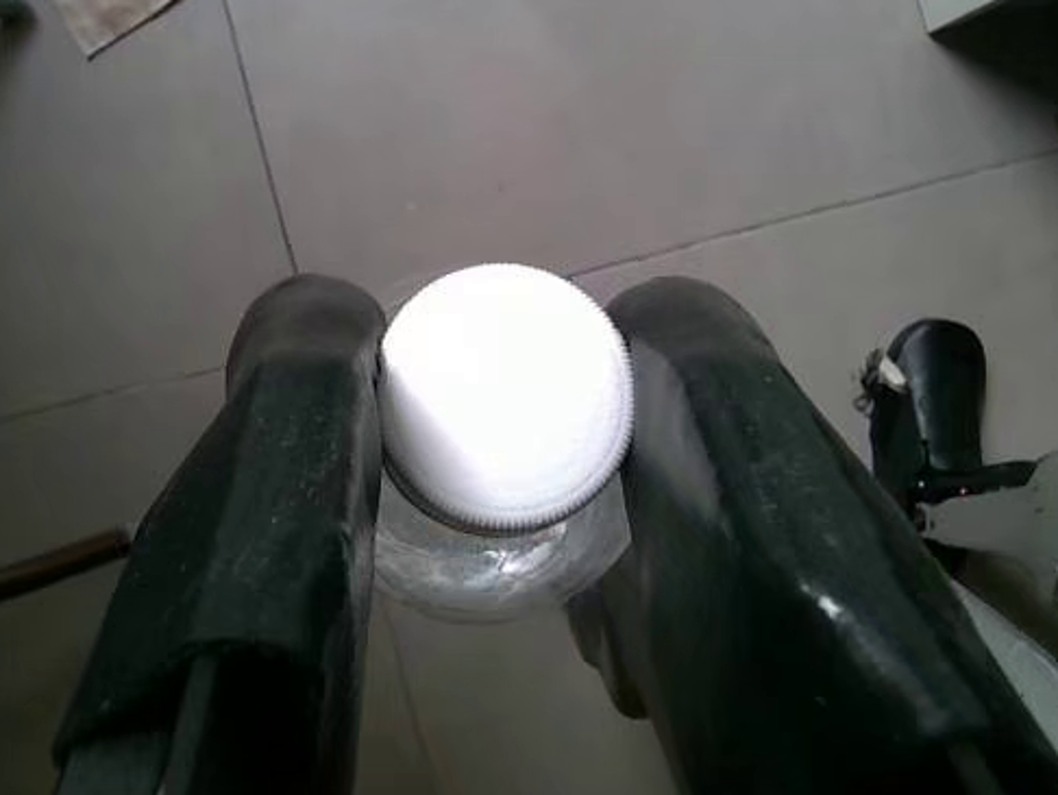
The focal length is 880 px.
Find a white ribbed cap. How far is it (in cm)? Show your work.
Location: (508, 371)
Edges: (507, 264), (507, 530)
Span in pixels = 530 - 264 = 266 px
Physical span: about 2.7 cm
Distance = focal length * physical span / span in pixels = 880 * 2.7 / 266 = 8.9 cm
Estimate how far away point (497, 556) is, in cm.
10.0
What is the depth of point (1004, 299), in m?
0.630
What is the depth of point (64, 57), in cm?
66.3
